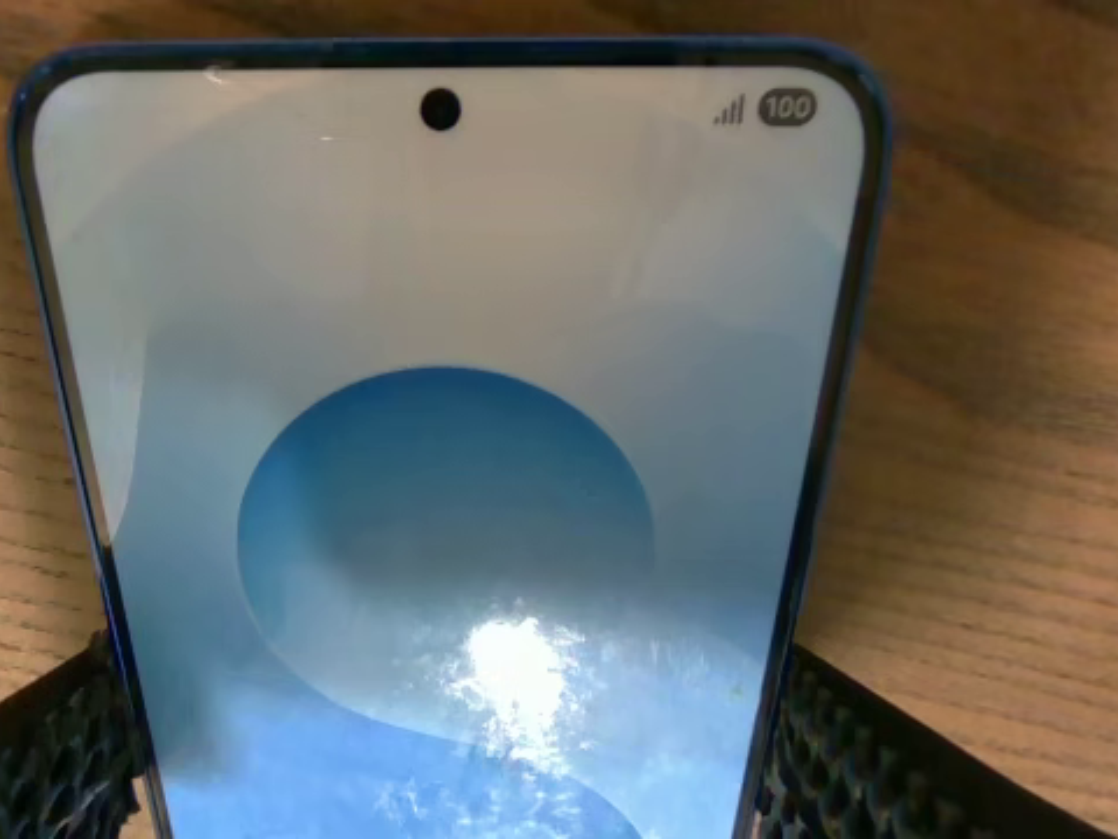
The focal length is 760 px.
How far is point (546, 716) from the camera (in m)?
0.086
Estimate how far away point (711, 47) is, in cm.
6.2
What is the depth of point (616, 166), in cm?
6.4
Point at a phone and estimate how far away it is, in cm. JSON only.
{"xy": [453, 271], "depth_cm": 6.8}
